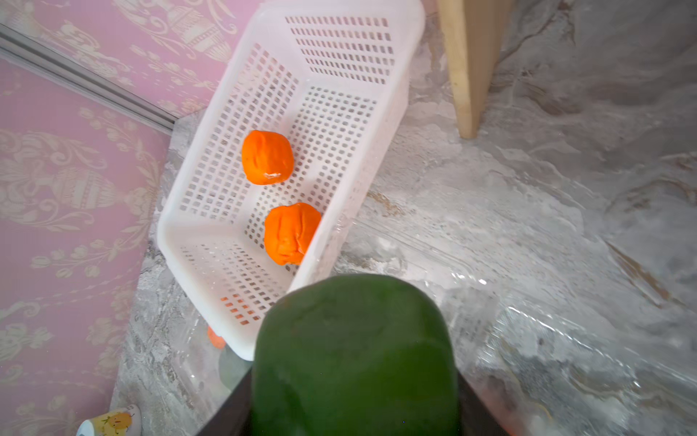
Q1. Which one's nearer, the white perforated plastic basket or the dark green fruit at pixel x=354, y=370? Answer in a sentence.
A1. Out of the white perforated plastic basket and the dark green fruit at pixel x=354, y=370, closest to the camera is the dark green fruit.

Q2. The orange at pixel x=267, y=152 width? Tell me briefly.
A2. For the orange at pixel x=267, y=152, the width is 68 mm.

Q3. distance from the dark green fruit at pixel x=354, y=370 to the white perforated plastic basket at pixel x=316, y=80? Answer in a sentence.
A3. The Euclidean distance from the dark green fruit at pixel x=354, y=370 to the white perforated plastic basket at pixel x=316, y=80 measures 412 mm.

